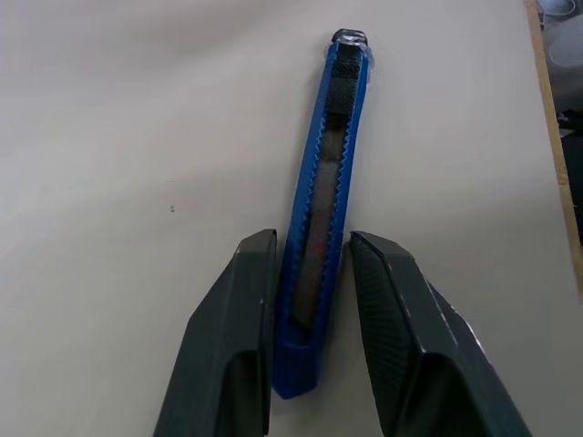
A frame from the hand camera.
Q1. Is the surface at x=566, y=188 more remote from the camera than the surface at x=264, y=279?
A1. yes

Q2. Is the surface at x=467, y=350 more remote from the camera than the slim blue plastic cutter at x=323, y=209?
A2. no

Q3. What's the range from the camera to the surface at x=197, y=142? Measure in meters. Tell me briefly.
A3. The surface at x=197, y=142 sits about 0.108 m away.

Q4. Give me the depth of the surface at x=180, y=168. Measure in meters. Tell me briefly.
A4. Close to 0.104 m.

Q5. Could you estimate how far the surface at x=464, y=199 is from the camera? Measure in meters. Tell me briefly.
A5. 0.099 m.

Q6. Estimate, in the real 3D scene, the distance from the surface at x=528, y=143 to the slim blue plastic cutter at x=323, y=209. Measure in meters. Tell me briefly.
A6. That's roughly 0.065 m.

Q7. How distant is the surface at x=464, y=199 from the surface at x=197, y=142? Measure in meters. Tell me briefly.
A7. Straight line: 0.078 m.

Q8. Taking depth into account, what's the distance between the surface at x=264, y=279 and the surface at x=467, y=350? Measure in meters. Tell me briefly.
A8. Just about 0.037 m.

